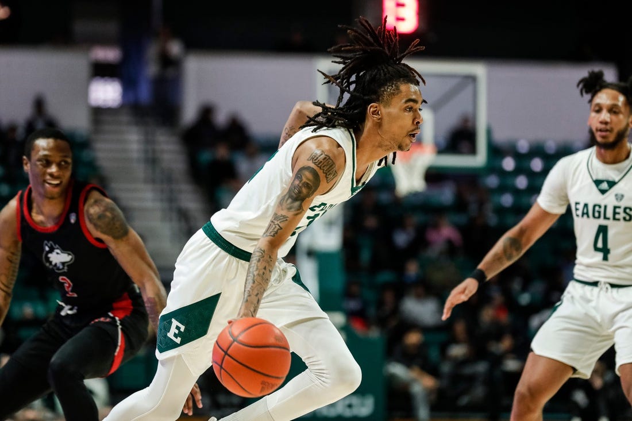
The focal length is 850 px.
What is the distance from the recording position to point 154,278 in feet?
16.5

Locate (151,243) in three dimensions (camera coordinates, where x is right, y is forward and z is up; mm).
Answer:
(-2753, 14266, -557)

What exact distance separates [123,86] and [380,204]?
8.19 meters

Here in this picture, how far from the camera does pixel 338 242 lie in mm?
12914

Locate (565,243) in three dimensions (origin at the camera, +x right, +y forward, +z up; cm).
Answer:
(460, 1577, -62)

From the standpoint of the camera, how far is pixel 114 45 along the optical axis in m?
20.8

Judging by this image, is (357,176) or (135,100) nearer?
(357,176)

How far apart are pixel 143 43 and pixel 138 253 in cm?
1610

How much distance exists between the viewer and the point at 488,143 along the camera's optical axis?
16.5 meters

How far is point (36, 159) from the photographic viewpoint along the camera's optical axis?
16.6 ft

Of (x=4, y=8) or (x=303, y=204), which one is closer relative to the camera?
(x=303, y=204)

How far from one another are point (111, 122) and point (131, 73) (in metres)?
3.77

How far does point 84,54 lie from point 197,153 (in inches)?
118

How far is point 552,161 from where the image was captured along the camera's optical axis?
55.3 feet

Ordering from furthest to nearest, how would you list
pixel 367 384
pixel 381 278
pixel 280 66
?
1. pixel 280 66
2. pixel 381 278
3. pixel 367 384

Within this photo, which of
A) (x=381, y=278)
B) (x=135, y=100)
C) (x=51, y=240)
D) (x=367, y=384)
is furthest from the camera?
(x=135, y=100)

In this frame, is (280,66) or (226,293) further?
(280,66)

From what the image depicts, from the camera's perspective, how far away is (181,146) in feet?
53.9

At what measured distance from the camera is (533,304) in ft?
43.9

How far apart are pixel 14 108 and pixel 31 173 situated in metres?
11.5

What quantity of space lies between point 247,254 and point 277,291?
0.85 feet

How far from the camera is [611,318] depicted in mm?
5312

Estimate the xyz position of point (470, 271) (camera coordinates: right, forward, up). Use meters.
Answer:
(2.60, 14.30, -1.03)
